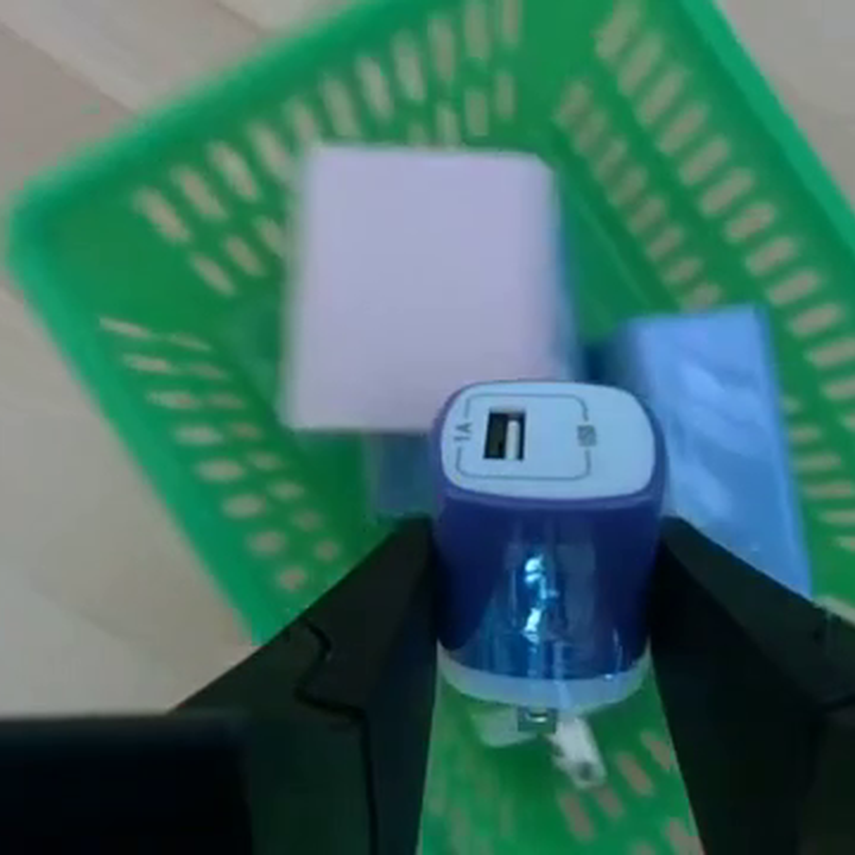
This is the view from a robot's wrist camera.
To place the blue plug-in charger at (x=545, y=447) at the green basket at (x=613, y=86), would a person move it down or up in the picture?
A. up
B. down
=> A
If the fingers spread to 4 cm, is the blue plug-in charger too wide for them?
A. Yes
B. No
=> B
If a person carried the blue plug-in charger to the green basket at (x=613, y=86), would they be moving it farther from the camera or closer to the camera?
A. closer
B. farther
=> B
Give the horizontal direction the green basket at (x=613, y=86) has to move in to be centred in the image.
A. right
B. left
=> B
